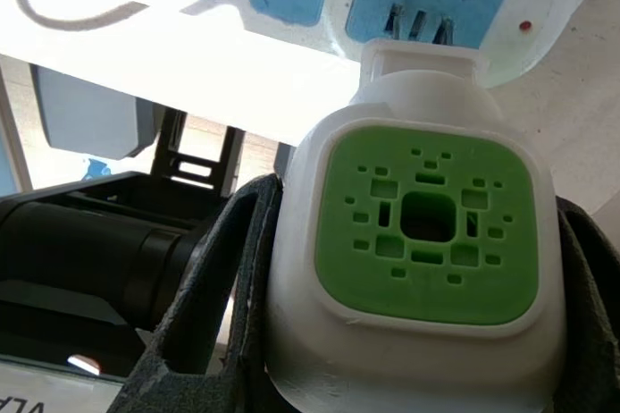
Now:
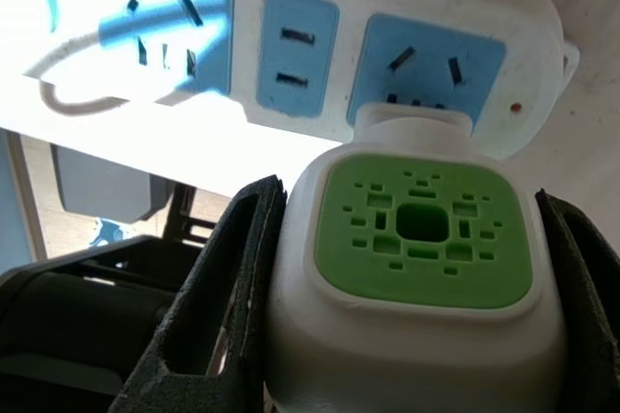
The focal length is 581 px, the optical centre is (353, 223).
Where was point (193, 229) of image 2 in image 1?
[182, 165]
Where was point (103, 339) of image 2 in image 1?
[92, 267]
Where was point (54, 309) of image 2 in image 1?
[41, 238]
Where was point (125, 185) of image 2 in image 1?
[111, 119]
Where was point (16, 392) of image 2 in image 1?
[5, 317]
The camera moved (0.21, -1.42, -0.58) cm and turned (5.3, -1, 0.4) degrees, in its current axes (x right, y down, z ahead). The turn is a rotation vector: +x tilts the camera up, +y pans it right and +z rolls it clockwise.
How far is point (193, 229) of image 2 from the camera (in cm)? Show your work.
Same point in image 1: (182, 165)
Lens distortion: small
Corrected for the turn = (182, 165) rotated by (-5.3, 1, -0.4) degrees = (194, 220)
Shift in y = 220 - 229 = -9 px, too small to triangulate
Depth ≈ 81.8 cm
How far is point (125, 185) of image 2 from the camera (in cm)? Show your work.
Same point in image 1: (111, 119)
Lens distortion: small
Corrected for the turn = (111, 119) rotated by (-5.3, 1, -0.4) degrees = (125, 176)
Shift in y = 176 - 185 = -9 px, too small to triangulate
Depth ≈ 95.6 cm
